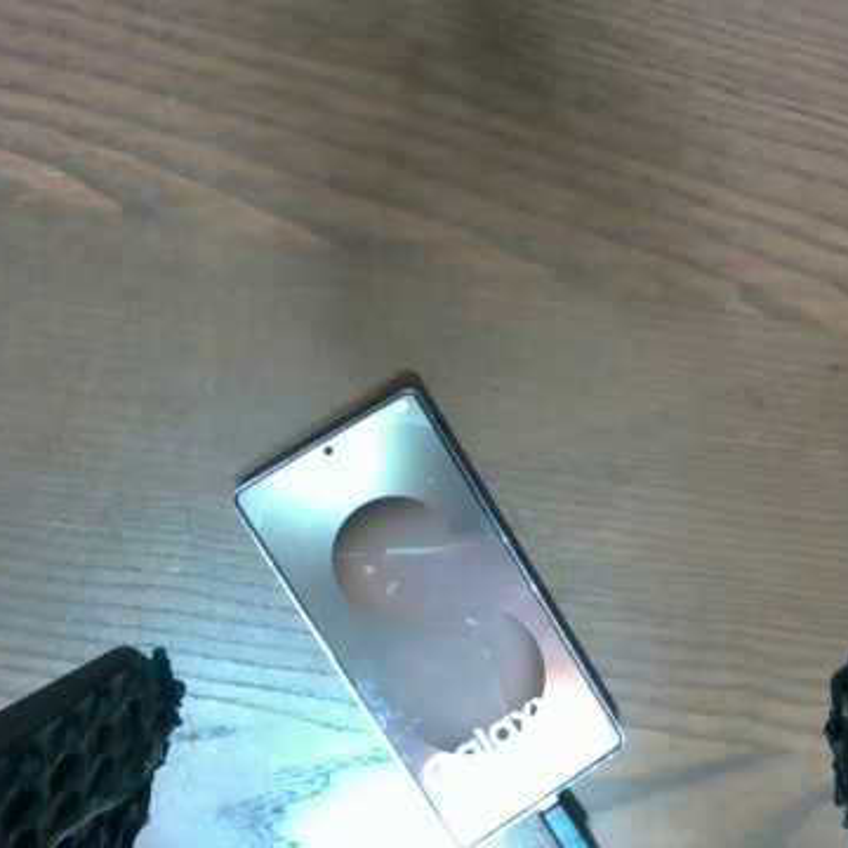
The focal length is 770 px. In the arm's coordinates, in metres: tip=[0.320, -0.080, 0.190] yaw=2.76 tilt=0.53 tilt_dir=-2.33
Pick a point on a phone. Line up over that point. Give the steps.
Phone: pixel (371, 517)
Where the gripper would land: (393, 532)
Error right in the picture ≈ -0.009 m
Error up in the picture ≈ 0.005 m
Picture right, in the arm's axes = (cos(yaw), sin(yaw)) = (cos(2.76), sin(2.76)) = (-0.928, 0.372)
Picture up, in the arm's axes = (-sin(yaw), cos(yaw)) = (-0.372, -0.928)
Move = error right × picture right + error up × picture up = -0.009 × (-0.928, 0.372) + 0.005 × (-0.372, -0.928) = (0.006, -0.008) m
New position = tip + move = (0.320, -0.080) + (0.006, -0.008) = (0.326, -0.088) m
Length of the move = √(0.006² + (-0.008)²) = 0.010 m
Lined up before moving (within 0.02 m)? 0.010 < 0.02, so yes
